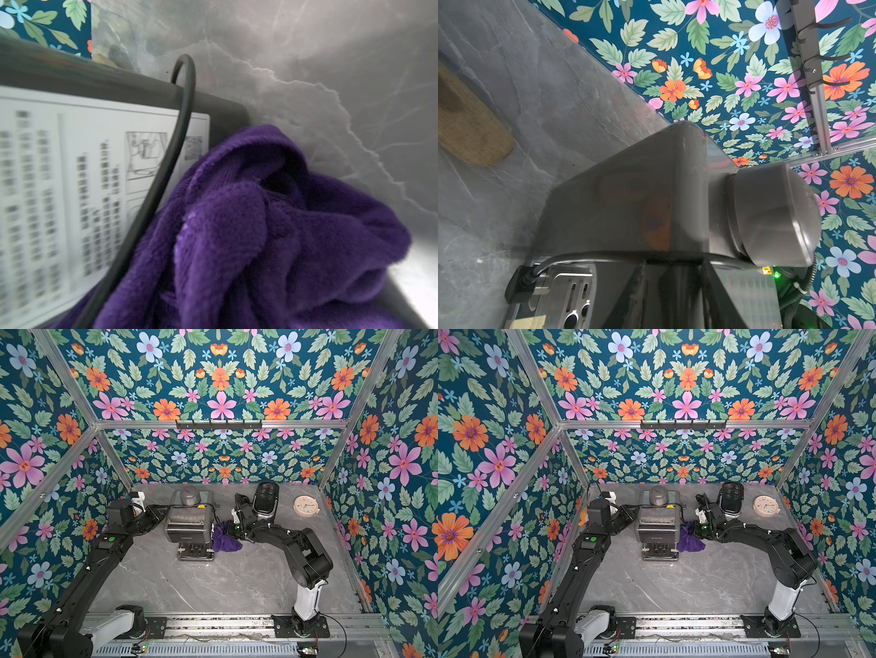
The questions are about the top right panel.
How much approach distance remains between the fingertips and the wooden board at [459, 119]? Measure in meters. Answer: 0.146 m more.
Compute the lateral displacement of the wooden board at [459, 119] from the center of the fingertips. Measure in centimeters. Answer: It comes to 24.7 cm left.
